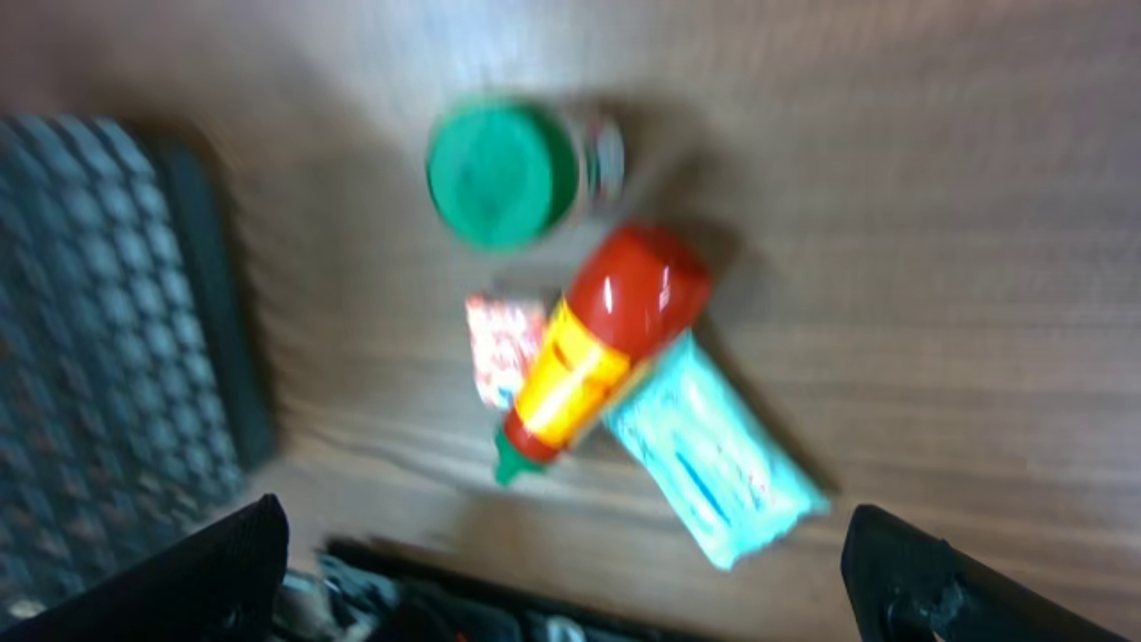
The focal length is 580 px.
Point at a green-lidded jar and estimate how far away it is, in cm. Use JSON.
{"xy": [525, 170], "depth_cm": 24.2}
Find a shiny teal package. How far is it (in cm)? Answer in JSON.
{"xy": [738, 489], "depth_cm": 30.9}
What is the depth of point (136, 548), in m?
0.44
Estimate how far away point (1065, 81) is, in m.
0.22
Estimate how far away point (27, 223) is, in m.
0.36
